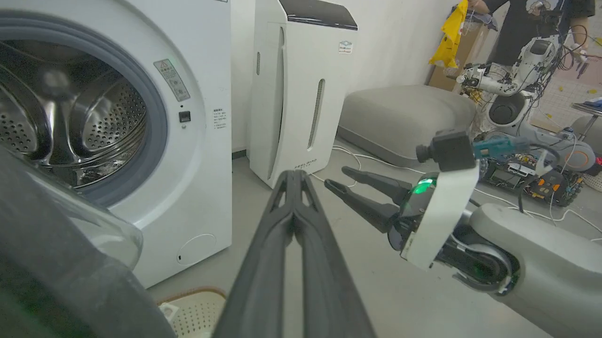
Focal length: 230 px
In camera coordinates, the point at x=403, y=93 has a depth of 1.660 meters.
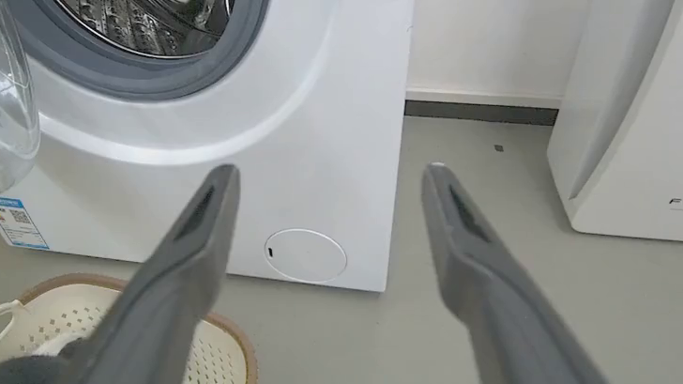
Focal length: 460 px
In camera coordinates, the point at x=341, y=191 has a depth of 0.549 meters.
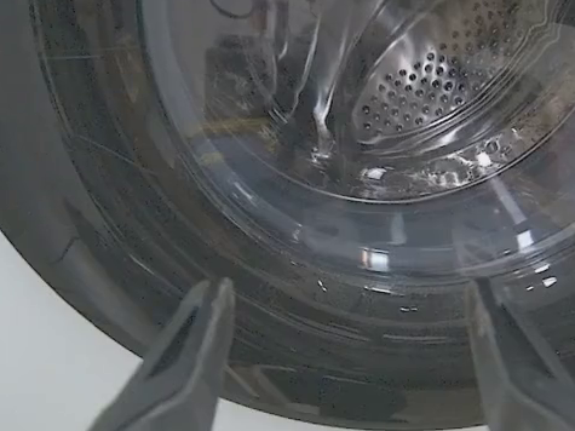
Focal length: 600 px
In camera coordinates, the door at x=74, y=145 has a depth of 0.311 meters.
